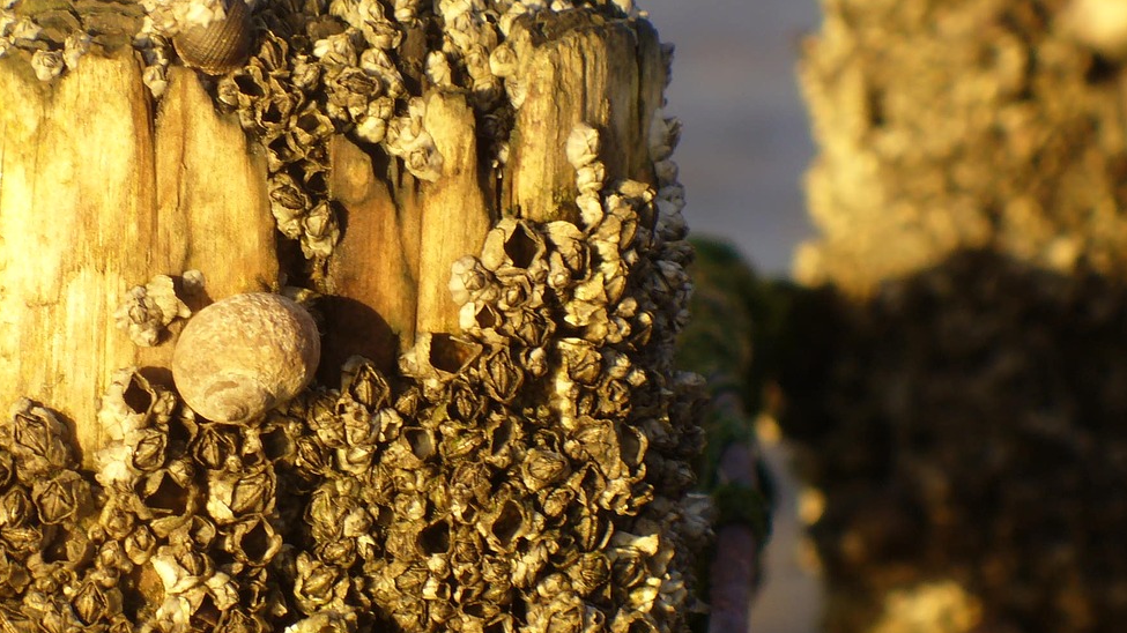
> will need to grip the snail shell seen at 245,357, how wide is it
1.7 centimeters.
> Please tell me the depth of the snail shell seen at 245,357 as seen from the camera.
17.6 centimeters.
